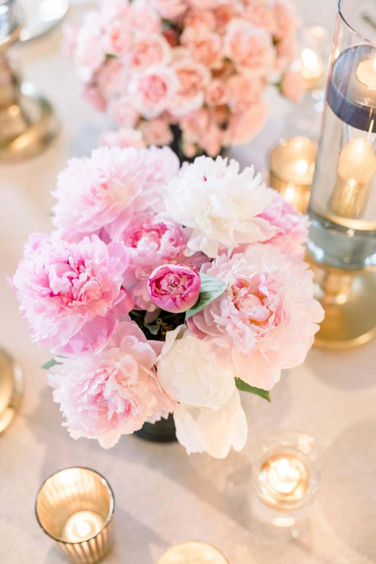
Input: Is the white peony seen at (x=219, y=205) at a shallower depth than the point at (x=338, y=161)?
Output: yes
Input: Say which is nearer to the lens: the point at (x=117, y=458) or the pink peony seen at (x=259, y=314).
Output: pink peony seen at (x=259, y=314)
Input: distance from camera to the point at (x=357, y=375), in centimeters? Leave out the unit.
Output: 98.7
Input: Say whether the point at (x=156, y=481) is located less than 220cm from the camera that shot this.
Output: yes
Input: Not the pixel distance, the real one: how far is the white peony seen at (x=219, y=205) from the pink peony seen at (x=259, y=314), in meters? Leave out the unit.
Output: 0.105
